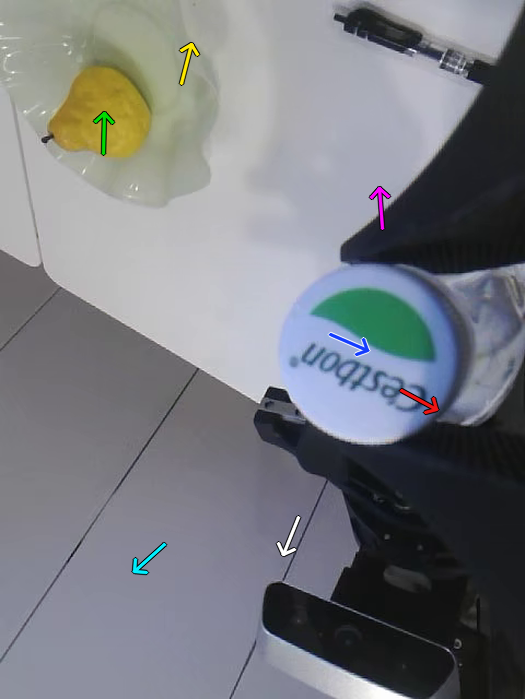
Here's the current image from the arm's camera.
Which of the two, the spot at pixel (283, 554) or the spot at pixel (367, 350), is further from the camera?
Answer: The spot at pixel (283, 554)
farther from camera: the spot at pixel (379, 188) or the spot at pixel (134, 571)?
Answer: The spot at pixel (134, 571)
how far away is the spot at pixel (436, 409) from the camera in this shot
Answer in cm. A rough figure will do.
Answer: Around 9 centimetres
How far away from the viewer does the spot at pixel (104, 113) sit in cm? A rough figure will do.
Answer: Around 46 centimetres
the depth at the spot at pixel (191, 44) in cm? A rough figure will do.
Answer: Around 43 centimetres
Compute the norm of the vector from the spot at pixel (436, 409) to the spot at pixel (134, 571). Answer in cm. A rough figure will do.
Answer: Around 118 centimetres
